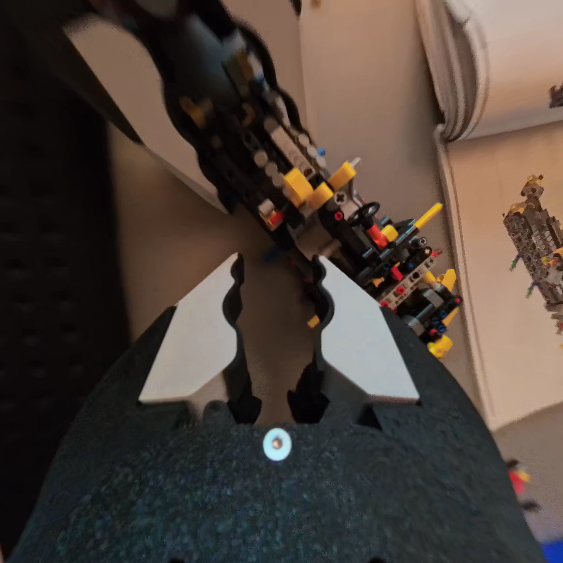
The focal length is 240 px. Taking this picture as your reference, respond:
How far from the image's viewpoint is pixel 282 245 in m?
0.162

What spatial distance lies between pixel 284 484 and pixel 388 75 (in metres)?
0.250

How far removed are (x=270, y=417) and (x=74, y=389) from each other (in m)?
0.142

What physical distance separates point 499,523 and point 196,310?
0.093 m

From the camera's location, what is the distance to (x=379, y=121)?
0.183 meters

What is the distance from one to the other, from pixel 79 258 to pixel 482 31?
29.5 cm

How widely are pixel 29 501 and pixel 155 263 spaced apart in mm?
183

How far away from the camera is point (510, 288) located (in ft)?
0.689

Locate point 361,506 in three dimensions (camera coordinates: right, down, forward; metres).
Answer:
(0.014, 0.040, 0.041)

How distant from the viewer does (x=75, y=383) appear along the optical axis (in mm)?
159

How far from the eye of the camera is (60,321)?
0.153 meters

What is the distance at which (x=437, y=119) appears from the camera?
188 millimetres

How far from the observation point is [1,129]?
0.448 ft

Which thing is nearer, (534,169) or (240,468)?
(240,468)

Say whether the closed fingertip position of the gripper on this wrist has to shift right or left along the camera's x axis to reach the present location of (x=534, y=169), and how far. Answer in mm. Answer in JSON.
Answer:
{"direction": "right", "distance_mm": 213}

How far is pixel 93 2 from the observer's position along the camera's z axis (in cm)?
9.0

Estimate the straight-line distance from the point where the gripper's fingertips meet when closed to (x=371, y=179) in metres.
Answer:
0.104

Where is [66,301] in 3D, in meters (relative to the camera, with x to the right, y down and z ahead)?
(-0.139, 0.013, 0.153)

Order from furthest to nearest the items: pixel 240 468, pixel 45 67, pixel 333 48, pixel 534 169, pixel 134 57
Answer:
pixel 534 169 > pixel 333 48 > pixel 45 67 > pixel 134 57 > pixel 240 468

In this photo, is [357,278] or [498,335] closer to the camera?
[357,278]

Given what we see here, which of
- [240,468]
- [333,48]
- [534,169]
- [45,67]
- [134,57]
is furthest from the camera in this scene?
[534,169]

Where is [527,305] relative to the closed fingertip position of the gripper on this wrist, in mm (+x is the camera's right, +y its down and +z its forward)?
(224, 37, 62)

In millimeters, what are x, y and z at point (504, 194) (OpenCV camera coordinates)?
(187, -73, 198)

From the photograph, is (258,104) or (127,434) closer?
(127,434)

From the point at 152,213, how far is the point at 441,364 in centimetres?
18.9

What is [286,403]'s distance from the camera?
19.9 cm

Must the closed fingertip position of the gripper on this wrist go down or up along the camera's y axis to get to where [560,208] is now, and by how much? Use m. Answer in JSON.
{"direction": "up", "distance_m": 0.048}
